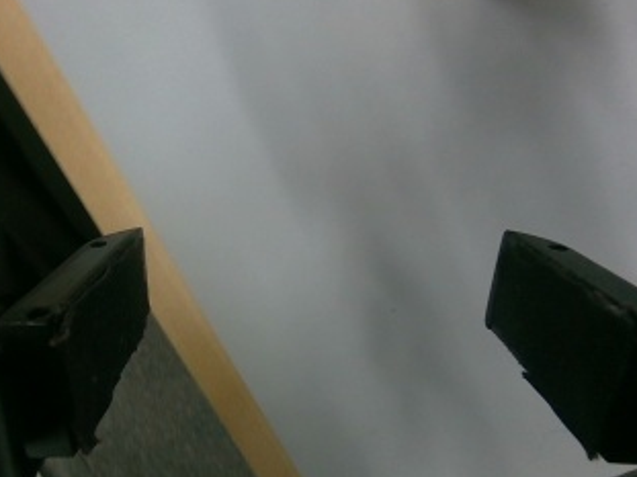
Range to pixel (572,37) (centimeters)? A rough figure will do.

The distance from the camera to pixel (572,37) is 17 cm.

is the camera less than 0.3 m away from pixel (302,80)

Yes.

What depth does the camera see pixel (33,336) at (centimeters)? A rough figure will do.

Pixel (33,336) appears at a camera distance of 6 cm.

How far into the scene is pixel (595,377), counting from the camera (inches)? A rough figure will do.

Pixel (595,377) is at a depth of 3 in.

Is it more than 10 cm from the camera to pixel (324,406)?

Yes.

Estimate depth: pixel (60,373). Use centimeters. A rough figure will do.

The distance between the lens and pixel (60,373) is 6 cm.

